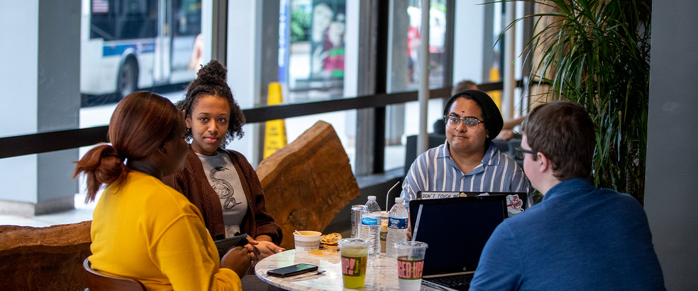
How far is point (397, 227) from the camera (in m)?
5.95
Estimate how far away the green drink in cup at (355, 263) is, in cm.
549.0
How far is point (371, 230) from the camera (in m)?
5.94
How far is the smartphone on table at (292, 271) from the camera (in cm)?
565.3
